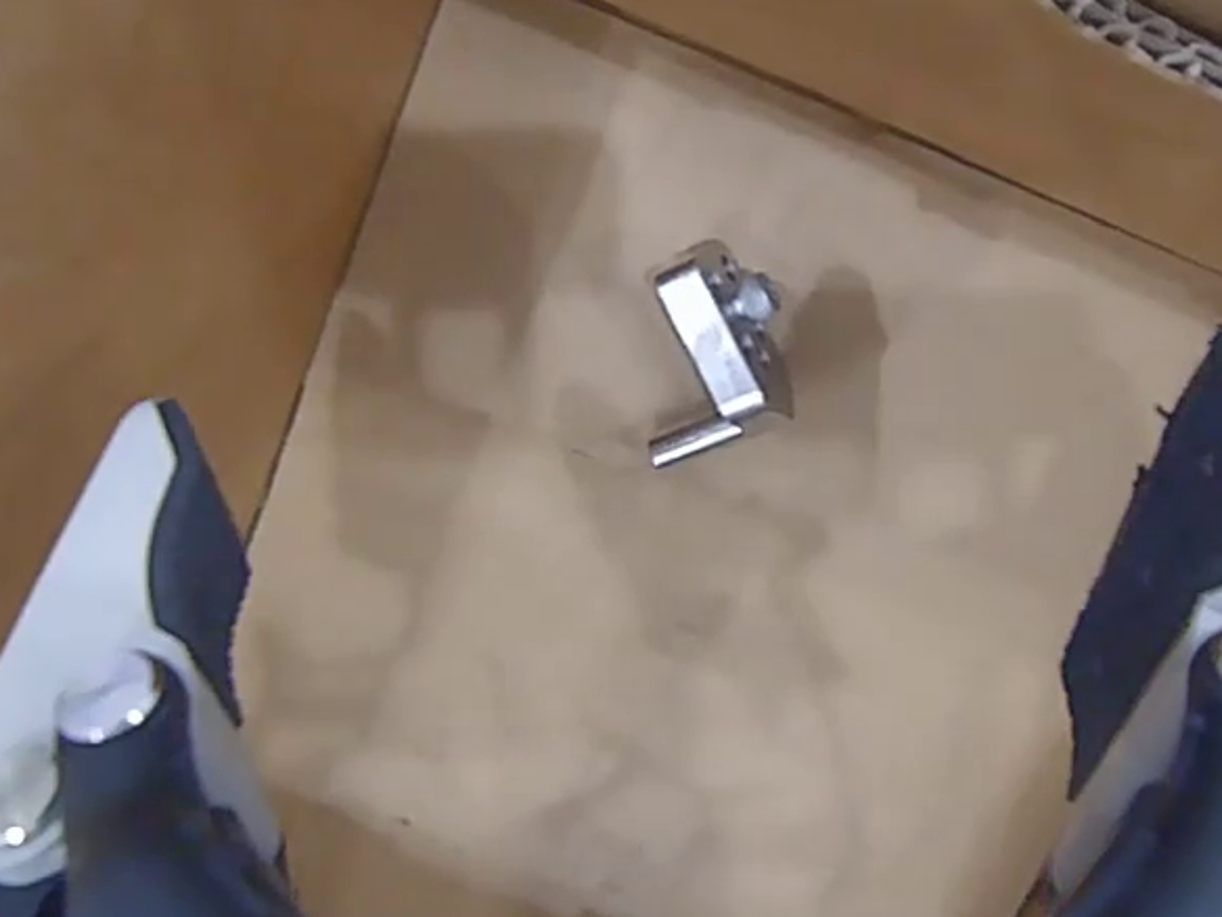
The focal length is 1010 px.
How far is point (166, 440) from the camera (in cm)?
10.5
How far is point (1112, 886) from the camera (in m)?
0.062
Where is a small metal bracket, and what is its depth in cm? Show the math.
Location: (716, 352)
Edges: (719, 243), (719, 446)
Apparent size = 446 − 243 = 203 px
Physical size ≈ 4.5 cm
Depth = focal length × physical size ÷ apparent size = 1010 × 4.5 ÷ 203 = 22.4 cm
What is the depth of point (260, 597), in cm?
24.5
